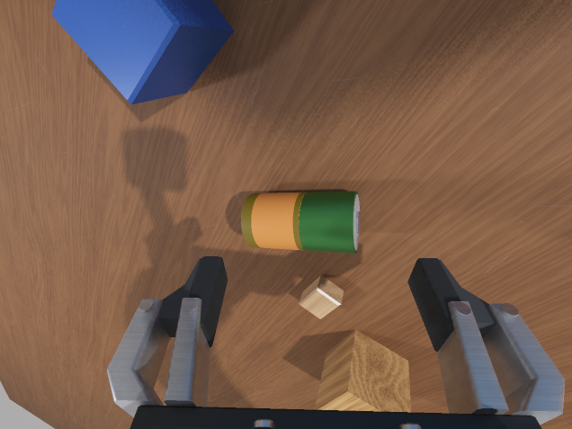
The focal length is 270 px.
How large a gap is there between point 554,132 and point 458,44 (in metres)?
0.054

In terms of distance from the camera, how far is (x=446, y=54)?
11.0cm

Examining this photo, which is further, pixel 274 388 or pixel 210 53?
pixel 274 388

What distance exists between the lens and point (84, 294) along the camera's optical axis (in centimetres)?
33.3

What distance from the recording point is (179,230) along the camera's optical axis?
0.710ft

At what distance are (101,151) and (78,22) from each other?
11.3 cm

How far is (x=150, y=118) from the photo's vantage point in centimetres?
17.1

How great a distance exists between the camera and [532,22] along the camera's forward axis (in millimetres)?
98

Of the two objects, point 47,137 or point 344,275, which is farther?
point 47,137

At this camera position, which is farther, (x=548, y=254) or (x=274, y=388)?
(x=274, y=388)

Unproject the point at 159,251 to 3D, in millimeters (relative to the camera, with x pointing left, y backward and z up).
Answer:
(113, -239, -33)

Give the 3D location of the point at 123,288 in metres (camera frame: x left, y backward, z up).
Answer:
(0.178, -0.293, -0.081)

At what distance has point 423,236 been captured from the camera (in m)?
0.152

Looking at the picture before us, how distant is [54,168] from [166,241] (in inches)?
4.48

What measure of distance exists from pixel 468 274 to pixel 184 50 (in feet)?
0.608

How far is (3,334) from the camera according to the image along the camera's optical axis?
55.5 centimetres

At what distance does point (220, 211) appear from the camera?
7.55 inches
